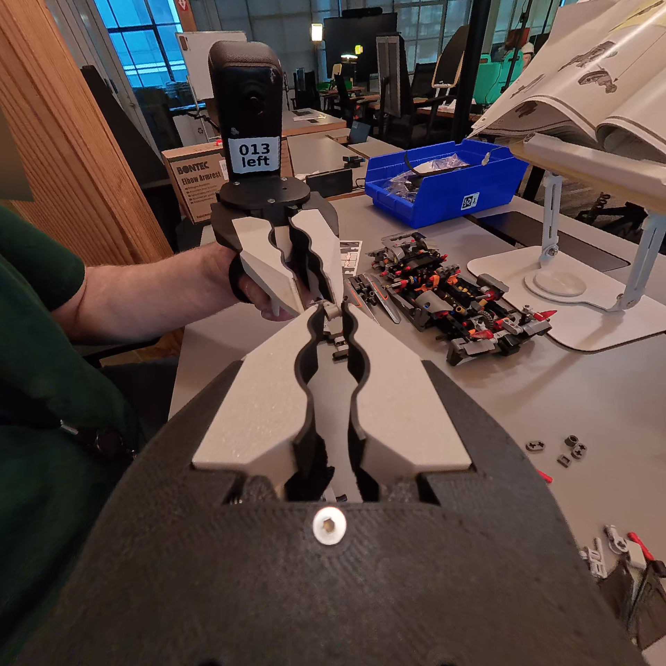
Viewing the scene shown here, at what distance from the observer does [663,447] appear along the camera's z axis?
0.24 metres

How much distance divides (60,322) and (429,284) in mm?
460

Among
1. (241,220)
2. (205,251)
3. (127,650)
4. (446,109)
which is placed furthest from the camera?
(446,109)

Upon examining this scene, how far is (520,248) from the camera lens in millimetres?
493

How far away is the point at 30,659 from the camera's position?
0.04m

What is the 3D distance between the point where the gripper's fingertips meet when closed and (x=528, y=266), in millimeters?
447

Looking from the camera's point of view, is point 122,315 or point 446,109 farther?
point 446,109

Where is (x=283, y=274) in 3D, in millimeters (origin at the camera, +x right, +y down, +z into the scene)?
(-29, -34, 164)

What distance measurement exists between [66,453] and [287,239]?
256mm

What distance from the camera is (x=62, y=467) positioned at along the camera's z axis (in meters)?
0.23

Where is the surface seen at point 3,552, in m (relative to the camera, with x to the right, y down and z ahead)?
(-0.212, 0.141, 0.180)

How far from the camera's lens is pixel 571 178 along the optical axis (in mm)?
317

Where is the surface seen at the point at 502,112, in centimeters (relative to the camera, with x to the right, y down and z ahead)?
(25.7, -33.3, 42.3)

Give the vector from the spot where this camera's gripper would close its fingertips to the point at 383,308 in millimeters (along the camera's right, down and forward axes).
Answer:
(74, -22, 260)

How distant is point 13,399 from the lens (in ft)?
0.69

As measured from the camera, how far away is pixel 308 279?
0.22 m

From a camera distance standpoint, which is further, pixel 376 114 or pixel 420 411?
pixel 376 114

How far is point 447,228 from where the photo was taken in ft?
1.92

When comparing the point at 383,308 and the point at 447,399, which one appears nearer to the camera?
the point at 447,399

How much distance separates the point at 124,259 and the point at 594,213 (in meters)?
2.23

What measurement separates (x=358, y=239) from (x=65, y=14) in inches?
206.94

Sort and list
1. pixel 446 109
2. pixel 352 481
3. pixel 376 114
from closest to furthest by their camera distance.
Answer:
pixel 352 481 < pixel 446 109 < pixel 376 114

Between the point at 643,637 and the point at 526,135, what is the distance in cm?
49.6

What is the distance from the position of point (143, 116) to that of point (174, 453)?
6.73 metres

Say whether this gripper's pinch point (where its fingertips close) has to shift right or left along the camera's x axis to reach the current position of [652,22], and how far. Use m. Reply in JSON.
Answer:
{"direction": "right", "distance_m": 0.299}

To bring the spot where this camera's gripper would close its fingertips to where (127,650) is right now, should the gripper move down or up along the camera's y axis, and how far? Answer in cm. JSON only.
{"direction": "down", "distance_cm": 5.7}

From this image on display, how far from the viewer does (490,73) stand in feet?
7.29
